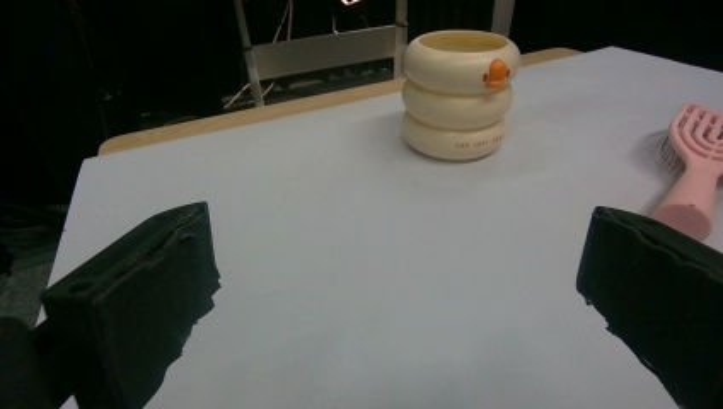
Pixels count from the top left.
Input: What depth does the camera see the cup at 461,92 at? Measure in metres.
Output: 0.309 metres.
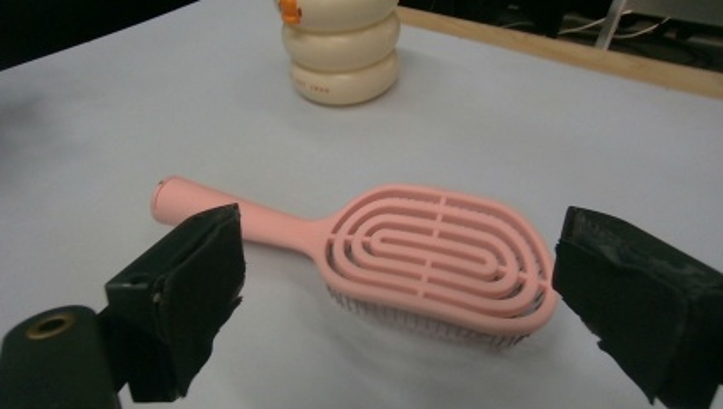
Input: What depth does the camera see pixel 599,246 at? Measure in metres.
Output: 0.077 metres.
